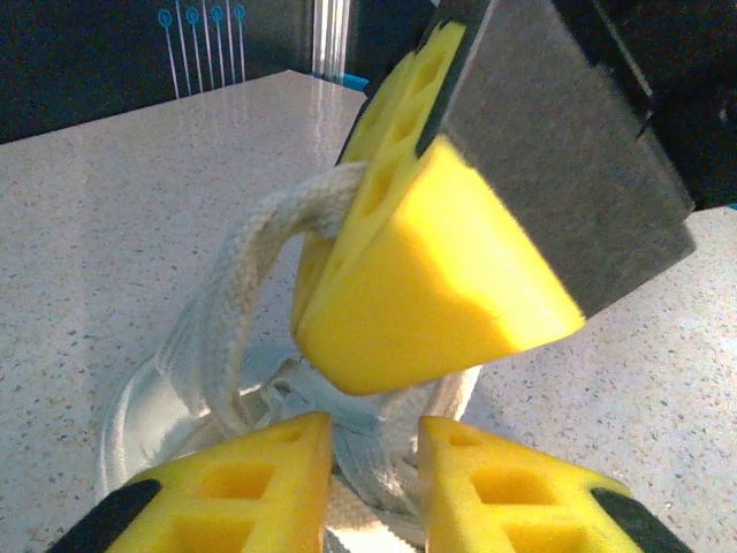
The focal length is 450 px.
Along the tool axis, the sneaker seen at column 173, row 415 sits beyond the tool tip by two inches.
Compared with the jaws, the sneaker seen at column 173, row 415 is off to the left.
